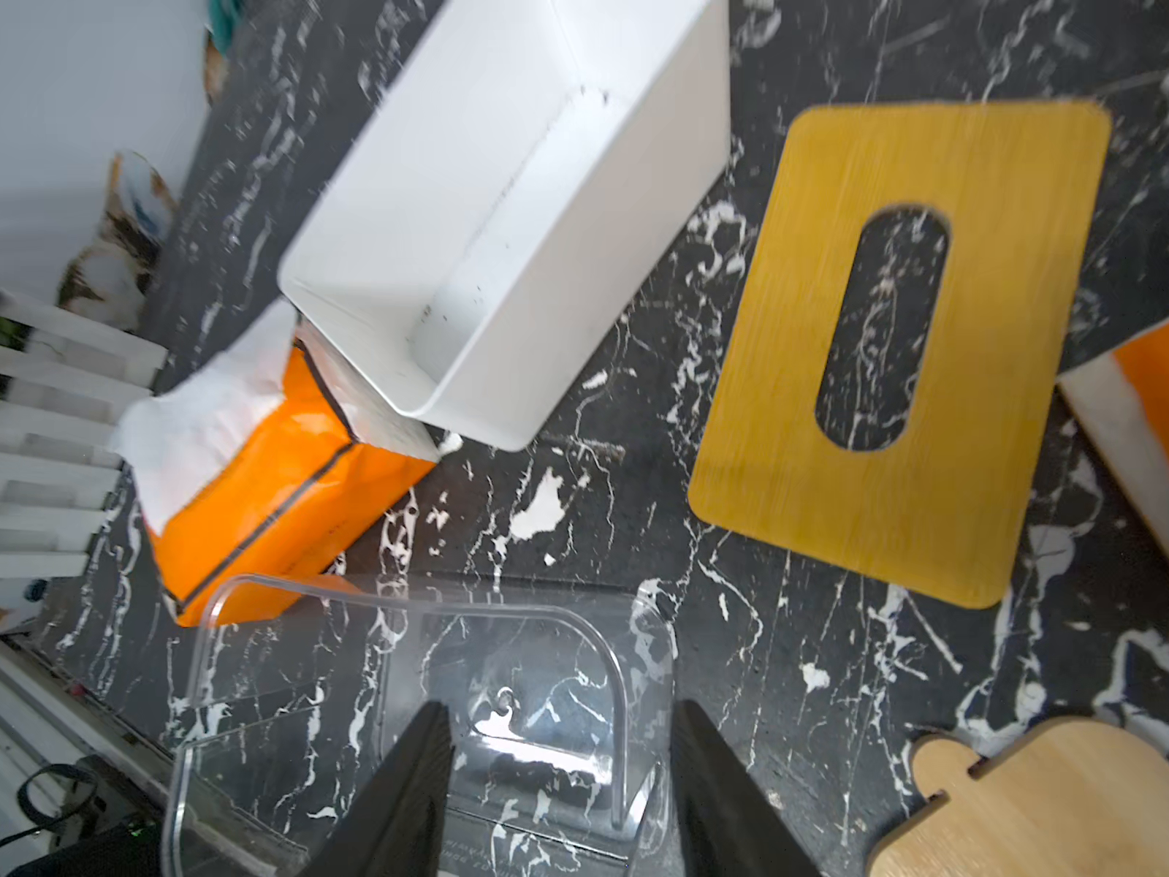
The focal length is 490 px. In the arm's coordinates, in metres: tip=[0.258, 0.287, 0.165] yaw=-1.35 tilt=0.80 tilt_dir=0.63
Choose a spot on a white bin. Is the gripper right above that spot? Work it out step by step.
White bin: pixel (535, 159)
Where the gripper would land: (687, 639)
Gap right in the picture ≈ -0.083 m
Gap up in the picture ≈ 0.278 m
Picture right, in the arm's axes = (cos(yaw), sin(yaw)) = (cos(-1.35), sin(-1.35)) = (0.219, -0.976)
Picture up, in the arm's axes = (-sin(yaw), cos(yaw)) = (0.976, 0.219)
Move = gap right · picture right + gap up · picture up = -0.083 · (0.219, -0.976) + 0.278 · (0.976, 0.219) = (0.253, 0.142) m
New position = tip + move = (0.258, 0.287) + (0.253, 0.142) = (0.511, 0.429) m
Length of the move = √(0.253² + 0.142²) = 0.290 m
Lined up (within 0.02 m)? 0.290 ≥ 0.02, so no
